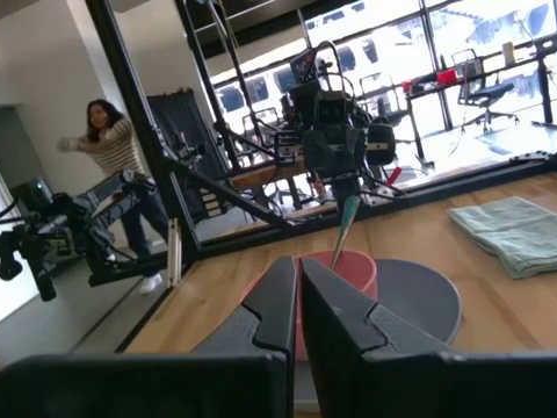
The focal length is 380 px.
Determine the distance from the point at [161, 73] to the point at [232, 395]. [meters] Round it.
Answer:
I get 5.3 m.
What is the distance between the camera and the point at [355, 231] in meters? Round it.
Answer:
Estimated at 0.7 m.
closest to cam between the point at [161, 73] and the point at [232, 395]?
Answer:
The point at [232, 395] is nearer the lens.
